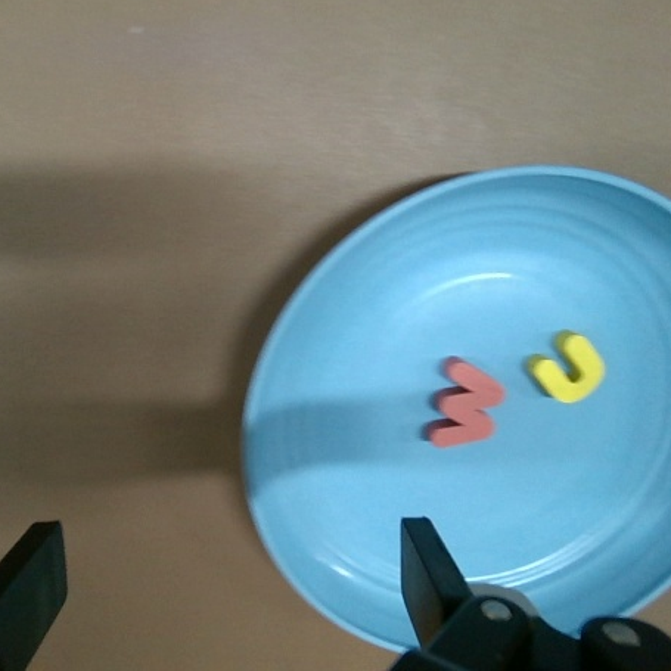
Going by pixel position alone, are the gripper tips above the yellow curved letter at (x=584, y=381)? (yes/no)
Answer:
No.
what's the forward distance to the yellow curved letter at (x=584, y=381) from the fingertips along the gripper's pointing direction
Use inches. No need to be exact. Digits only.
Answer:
2
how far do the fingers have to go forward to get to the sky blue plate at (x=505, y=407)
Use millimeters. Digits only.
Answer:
64
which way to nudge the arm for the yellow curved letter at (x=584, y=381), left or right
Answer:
right
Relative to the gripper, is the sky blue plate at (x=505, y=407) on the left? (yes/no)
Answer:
No.
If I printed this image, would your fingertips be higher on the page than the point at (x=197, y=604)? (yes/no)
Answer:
Yes.
